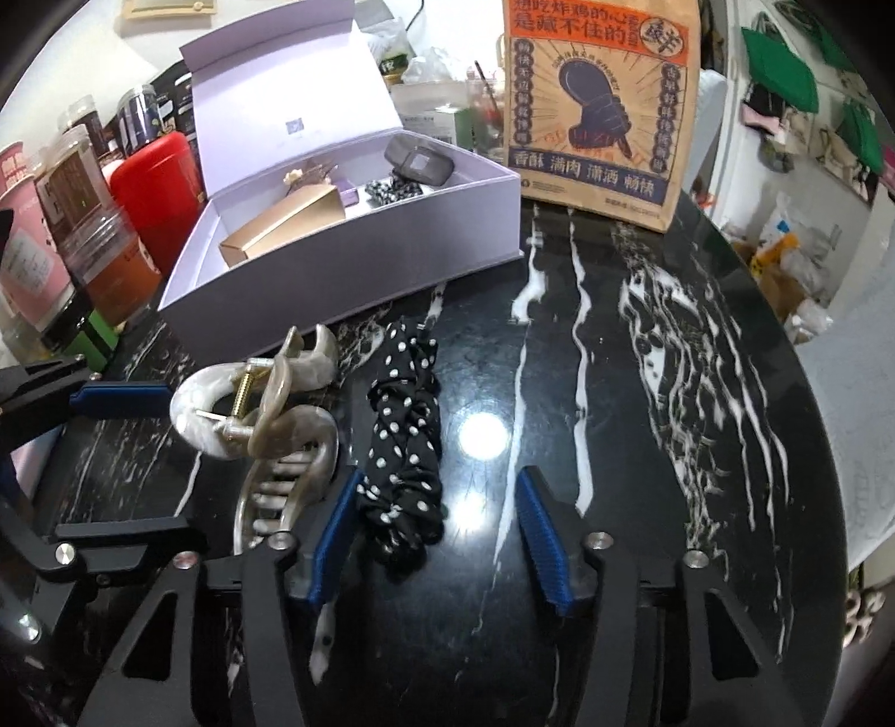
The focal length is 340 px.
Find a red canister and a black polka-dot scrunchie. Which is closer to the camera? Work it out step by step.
Red canister: at (172, 203), depth ≈ 23.2 cm
Black polka-dot scrunchie: at (399, 495), depth ≈ 10.7 cm
Compare the depths: 10.7 < 23.2
Closer to the camera: black polka-dot scrunchie
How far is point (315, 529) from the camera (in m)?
0.081
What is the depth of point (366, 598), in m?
0.105
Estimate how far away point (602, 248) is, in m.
0.219
